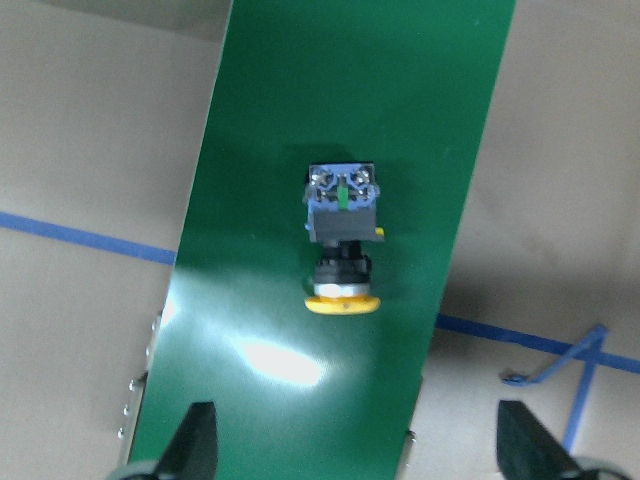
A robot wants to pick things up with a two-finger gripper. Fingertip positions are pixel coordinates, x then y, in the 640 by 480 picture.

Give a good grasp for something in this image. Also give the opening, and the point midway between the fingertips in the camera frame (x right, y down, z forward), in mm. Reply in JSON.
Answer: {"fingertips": [[287, 242], [402, 237]], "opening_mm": 63, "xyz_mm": [12, 0, 253]}

